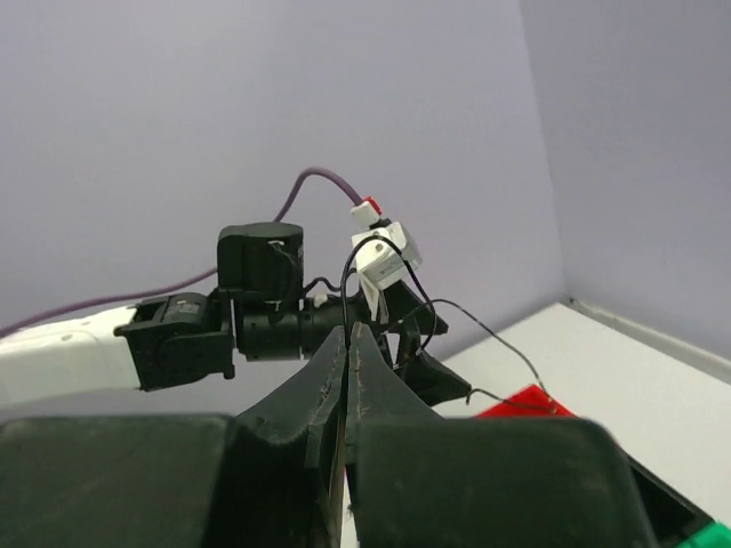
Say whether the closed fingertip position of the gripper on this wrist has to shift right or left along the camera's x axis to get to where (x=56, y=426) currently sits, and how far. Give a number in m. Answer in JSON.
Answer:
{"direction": "left", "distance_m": 0.019}

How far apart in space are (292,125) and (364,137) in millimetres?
109

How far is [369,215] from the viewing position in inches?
14.41

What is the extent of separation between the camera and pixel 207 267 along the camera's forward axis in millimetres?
658

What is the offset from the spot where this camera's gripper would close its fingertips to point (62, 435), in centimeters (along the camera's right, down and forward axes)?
(-1.8, -0.7, -11.6)

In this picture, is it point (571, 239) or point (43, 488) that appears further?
point (571, 239)

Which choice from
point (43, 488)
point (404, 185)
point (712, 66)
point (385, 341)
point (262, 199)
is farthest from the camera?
point (404, 185)

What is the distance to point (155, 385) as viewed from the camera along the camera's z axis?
0.357m

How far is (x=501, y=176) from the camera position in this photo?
77.6 centimetres

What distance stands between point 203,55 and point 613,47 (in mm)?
528

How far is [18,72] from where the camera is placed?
0.510 meters

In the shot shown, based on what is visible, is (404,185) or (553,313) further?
(553,313)

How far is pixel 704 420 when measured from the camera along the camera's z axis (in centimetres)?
56.5

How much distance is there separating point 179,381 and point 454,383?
23.0 centimetres

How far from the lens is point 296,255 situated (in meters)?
0.357

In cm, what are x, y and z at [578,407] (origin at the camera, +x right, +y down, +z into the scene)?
(30.3, 18.6, 64.3)

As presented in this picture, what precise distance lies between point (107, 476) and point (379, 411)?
0.052 m

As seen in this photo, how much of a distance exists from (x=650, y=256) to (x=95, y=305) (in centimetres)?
81.5

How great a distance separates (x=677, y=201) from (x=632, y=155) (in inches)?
3.46

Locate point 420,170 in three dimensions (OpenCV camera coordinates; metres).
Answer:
(0.086, -0.171, 0.723)

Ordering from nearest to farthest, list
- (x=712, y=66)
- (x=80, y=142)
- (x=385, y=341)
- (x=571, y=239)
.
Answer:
(x=385, y=341) < (x=712, y=66) < (x=80, y=142) < (x=571, y=239)

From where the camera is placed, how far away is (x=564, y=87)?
27.01 inches

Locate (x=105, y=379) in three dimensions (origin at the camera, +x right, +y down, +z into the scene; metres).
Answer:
(-0.204, 0.080, 0.349)

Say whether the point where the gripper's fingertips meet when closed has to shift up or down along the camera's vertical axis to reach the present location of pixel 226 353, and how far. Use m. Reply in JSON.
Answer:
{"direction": "down", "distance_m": 0.041}

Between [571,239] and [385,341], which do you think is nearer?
[385,341]

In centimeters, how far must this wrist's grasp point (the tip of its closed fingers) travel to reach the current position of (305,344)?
23.3

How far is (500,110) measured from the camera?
29.00 inches
